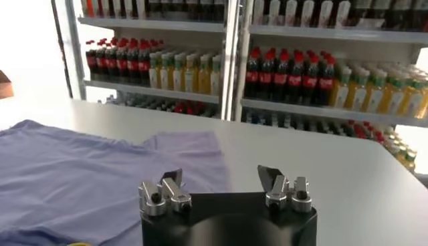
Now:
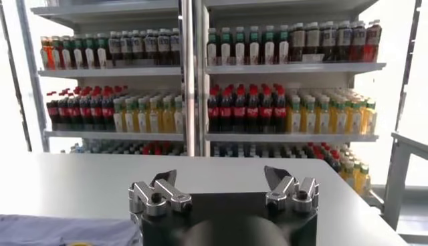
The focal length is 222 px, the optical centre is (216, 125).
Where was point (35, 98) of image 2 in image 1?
[73, 46]
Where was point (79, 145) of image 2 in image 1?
[114, 97]
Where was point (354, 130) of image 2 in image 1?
[409, 113]
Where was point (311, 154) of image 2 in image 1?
[351, 133]
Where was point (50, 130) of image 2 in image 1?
[88, 80]
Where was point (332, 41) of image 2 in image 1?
[408, 3]
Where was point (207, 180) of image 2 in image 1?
[249, 148]
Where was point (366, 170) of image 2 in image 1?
[413, 158]
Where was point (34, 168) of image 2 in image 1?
[78, 116]
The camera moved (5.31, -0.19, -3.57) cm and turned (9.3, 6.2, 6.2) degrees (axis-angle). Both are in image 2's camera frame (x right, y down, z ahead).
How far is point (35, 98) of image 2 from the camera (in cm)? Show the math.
Same point in image 1: (73, 46)
Lens distortion: small
Without the rotation = (73, 46) rotated by (-9.3, -6.2, -6.2) degrees = (37, 98)
Parallax in x = 37 - 35 = 2 px, too small to triangulate
Depth: about 199.1 cm
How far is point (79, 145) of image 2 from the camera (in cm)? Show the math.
Same point in image 1: (114, 97)
Lens distortion: small
Without the rotation = (114, 97) rotated by (-9.3, -6.2, -6.2) degrees = (83, 146)
Parallax in x = 83 - 79 = 4 px, too small to triangulate
Depth: about 154.2 cm
